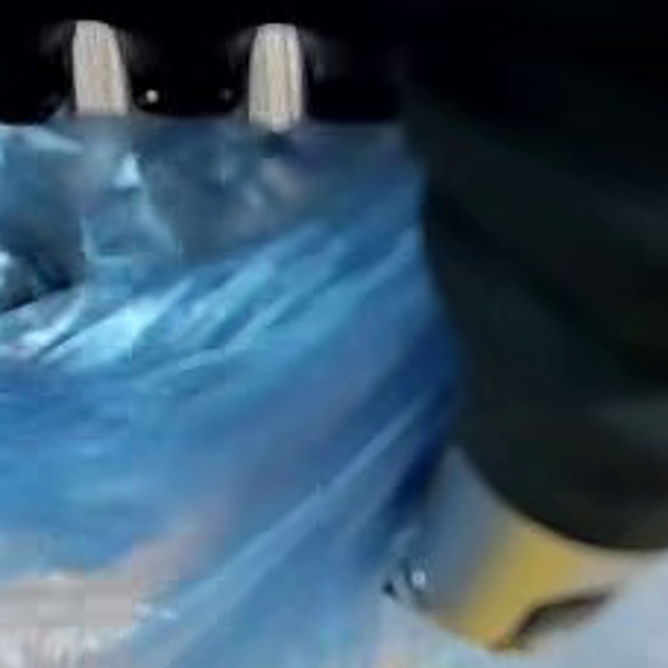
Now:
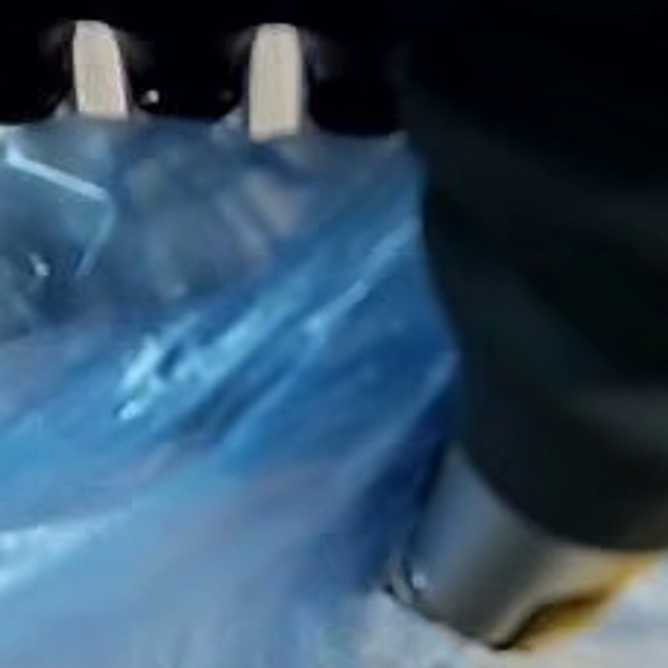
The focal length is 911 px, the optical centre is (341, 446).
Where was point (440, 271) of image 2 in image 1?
on the gripper
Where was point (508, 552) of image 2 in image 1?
on the gripper
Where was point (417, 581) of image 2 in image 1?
on the gripper
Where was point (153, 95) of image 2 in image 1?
on the gripper
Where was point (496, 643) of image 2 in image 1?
on the gripper
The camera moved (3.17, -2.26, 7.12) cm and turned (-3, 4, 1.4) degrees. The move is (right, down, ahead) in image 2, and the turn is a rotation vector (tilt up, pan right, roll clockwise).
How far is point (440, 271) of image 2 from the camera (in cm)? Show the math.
Match in image 1: it moves with the camera, so can't triangulate
Depth by eye ≈ 7.5 cm
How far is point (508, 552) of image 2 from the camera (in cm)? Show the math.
Match in image 1: it moves with the camera, so can't triangulate
Depth by eye ≈ 10.1 cm
